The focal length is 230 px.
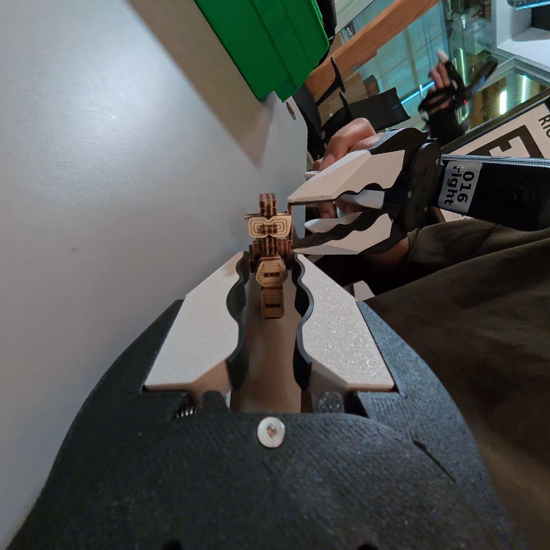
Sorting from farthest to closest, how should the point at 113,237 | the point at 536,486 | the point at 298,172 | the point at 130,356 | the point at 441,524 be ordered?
the point at 298,172, the point at 536,486, the point at 113,237, the point at 130,356, the point at 441,524

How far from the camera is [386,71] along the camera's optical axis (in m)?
4.55

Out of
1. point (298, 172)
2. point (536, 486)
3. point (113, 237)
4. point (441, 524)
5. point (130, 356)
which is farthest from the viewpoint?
point (298, 172)

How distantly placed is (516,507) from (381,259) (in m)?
0.29

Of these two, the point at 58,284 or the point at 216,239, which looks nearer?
the point at 58,284

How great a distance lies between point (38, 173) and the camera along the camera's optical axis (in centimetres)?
9.1

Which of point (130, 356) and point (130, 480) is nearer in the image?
point (130, 480)

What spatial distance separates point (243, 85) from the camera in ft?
0.94

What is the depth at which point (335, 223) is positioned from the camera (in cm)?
20.4

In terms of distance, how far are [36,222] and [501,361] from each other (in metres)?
0.34

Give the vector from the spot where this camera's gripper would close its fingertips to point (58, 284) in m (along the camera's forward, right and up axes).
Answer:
(-0.067, -0.080, -0.018)

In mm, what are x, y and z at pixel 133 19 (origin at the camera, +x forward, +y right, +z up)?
(162, -100, 180)

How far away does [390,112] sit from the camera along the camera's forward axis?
5.333 feet

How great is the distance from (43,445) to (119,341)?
0.04m

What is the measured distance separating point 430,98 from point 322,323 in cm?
89.7

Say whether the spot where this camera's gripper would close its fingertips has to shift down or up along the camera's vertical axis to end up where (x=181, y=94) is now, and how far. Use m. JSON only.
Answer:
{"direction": "up", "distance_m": 0.129}

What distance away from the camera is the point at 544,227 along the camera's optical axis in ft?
0.51

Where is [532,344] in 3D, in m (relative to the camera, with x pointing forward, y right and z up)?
(0.209, 0.234, -0.063)

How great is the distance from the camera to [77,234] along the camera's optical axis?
9.6 cm

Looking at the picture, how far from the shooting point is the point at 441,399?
0.198 feet

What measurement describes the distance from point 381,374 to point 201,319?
61 mm

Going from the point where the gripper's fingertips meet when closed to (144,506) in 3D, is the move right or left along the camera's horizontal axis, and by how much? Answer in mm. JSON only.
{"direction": "left", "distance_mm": 23}

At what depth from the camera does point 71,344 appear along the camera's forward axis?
8.4 centimetres

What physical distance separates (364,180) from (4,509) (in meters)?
0.21

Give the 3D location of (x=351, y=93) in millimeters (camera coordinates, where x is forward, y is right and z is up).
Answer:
(3549, 1183, 2796)

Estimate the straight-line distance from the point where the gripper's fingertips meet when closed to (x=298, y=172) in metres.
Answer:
0.26

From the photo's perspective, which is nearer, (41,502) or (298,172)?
(41,502)
